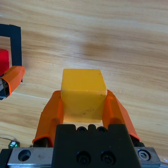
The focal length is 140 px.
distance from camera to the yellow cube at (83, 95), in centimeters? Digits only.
12.4
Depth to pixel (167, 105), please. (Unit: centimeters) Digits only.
26.0
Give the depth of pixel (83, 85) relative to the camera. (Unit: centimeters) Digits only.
12.8
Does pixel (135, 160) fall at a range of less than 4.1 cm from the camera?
No.
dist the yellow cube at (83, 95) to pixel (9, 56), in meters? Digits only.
0.191
